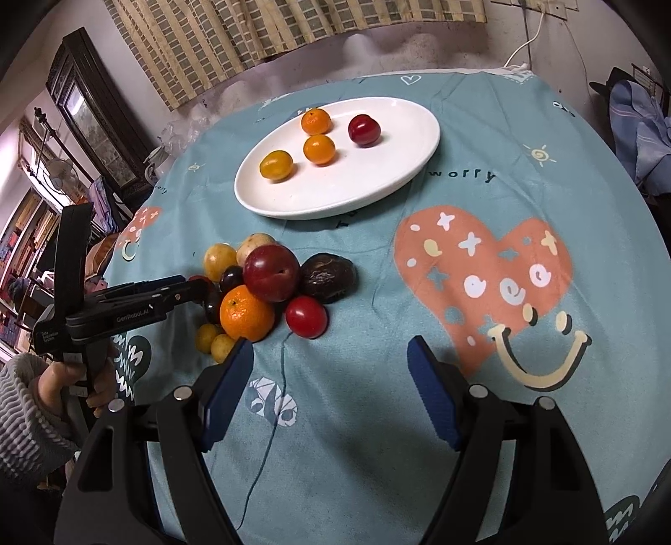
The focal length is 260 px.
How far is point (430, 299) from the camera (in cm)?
16.5
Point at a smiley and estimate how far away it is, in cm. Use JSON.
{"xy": [542, 381], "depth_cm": 11.2}
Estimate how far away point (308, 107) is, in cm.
41.1
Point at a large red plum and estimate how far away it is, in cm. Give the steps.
Location: (271, 273)
Edge pixels: (248, 255), (296, 290)
Span in pixels = √((296 - 248)² + (290 - 255)²) = 59 px
Real span ≈ 4.1 cm
Distance = focal length × real span / span in pixels = 260 × 4.1 / 59 = 18.1 cm
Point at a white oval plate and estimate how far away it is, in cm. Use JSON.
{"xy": [389, 167], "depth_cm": 25.6}
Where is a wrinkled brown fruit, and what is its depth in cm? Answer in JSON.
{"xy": [328, 277], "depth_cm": 18.3}
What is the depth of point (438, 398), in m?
0.08
